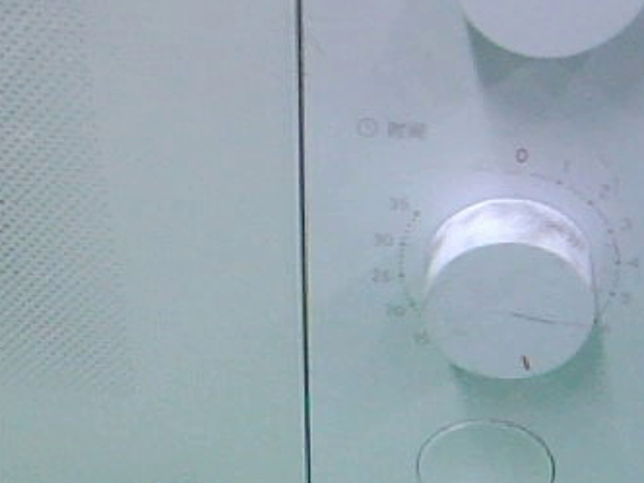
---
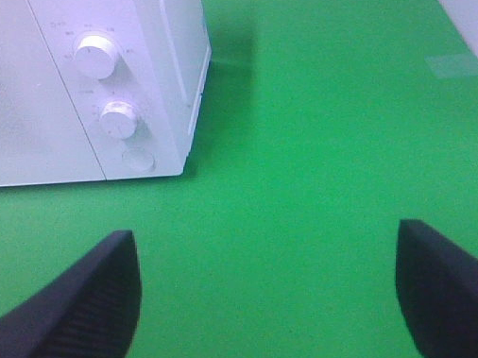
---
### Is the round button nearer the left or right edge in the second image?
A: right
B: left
B

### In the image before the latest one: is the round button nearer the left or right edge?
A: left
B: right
B

